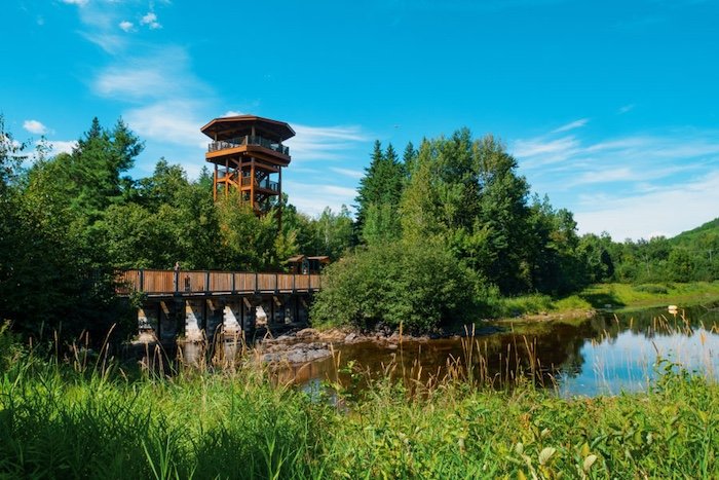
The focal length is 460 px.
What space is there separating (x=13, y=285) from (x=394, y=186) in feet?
184

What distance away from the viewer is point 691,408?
418cm

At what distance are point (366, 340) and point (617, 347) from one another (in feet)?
39.5

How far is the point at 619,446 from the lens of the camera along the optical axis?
10.2 feet

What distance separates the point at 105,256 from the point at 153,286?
21.0ft

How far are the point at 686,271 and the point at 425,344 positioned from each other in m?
56.0

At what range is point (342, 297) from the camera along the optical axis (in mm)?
26500

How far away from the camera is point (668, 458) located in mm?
3053

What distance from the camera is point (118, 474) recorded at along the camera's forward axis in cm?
264

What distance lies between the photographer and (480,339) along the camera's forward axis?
2388 cm

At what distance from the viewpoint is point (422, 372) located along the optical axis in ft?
49.3

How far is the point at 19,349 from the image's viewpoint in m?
6.05

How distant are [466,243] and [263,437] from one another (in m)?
36.4

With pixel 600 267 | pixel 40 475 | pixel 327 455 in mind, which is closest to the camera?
pixel 40 475

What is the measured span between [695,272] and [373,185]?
45596mm

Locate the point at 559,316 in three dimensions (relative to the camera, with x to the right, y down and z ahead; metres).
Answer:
(15.67, 5.96, 35.88)

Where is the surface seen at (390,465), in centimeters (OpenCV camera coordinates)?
(19, 137, 279)

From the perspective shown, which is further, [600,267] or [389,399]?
[600,267]

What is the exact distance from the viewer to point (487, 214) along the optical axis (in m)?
41.0

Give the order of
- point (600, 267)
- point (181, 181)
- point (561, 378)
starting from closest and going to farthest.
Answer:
point (561, 378) < point (181, 181) < point (600, 267)

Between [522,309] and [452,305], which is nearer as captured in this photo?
[452,305]

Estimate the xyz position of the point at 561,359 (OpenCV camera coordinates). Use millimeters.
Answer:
(7383, 4359, 16734)

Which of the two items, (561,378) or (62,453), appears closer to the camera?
(62,453)
